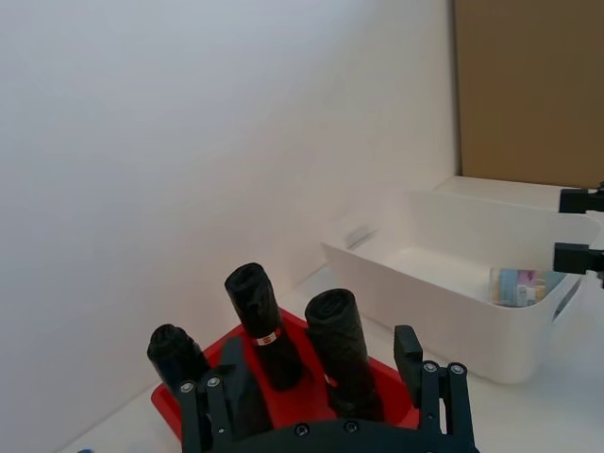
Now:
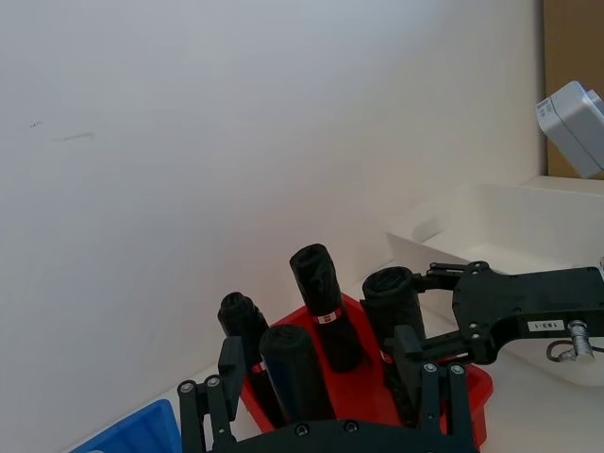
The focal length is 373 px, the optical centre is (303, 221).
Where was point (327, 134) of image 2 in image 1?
[258, 141]
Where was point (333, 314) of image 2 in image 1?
[273, 335]
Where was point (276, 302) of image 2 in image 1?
[210, 319]
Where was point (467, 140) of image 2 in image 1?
[393, 143]
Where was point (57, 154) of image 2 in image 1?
out of view
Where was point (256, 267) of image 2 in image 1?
[186, 285]
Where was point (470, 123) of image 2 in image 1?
[395, 127]
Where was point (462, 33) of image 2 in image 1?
[387, 39]
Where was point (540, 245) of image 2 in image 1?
[461, 247]
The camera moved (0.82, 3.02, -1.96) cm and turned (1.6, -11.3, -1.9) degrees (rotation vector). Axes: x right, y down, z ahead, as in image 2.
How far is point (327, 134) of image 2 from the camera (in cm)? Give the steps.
In image 1: (258, 141)
Lens distortion: small
Corrected for the turn = (258, 141) rotated by (-1.6, 11.3, 1.9) degrees = (334, 152)
Disparity in y = 152 − 134 = 18 px
Pixels from centre = 152 − 221 = -69 px
Depth = (focal length × move down − pixels from centre × move ahead) ÷ disparity = (373 × 3.02 − (-69) × (-1.96)) ÷ 18 = (1126.46 − 135.24) ÷ 18 = 991.22 ÷ 18 = 55.1 cm
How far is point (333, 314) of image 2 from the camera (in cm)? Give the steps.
In image 1: (273, 335)
Lens distortion: small
Corrected for the turn = (273, 335) rotated by (-1.6, 11.3, 1.9) degrees = (343, 347)
Disparity in y = 347 − 314 = 33 px
Pixels from centre = 347 − 221 = 126 px
Depth = (focal length × move down − pixels from centre × move ahead) ÷ disparity = (373 × 3.02 − 126 × (-1.96)) ÷ 33 = (1126.46 − (-246.96)) ÷ 33 = 1373.42 ÷ 33 = 41.6 cm
